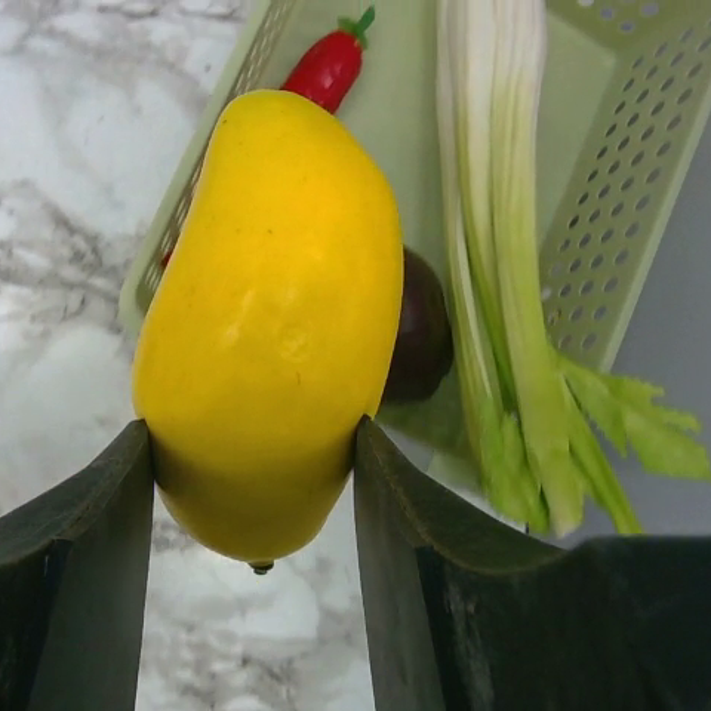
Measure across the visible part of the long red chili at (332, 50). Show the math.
Physical span: about 2.5 cm
Opposite edges: (317, 41), (360, 68)
Span in pixels = sqrt((360 - 317)^2 + (68 - 41)^2) = 51 px
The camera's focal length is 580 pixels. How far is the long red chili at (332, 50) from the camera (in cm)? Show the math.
Depth = focal length * physical span / span in pixels = 580 * 2.5 / 51 = 28.4 cm
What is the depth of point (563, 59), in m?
0.35
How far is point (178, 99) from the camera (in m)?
0.31
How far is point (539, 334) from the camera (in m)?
0.25
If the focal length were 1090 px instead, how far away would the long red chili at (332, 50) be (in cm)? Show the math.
Depth = focal length * physical span / span in pixels = 1090 * 2.5 / 51 = 53.4 cm
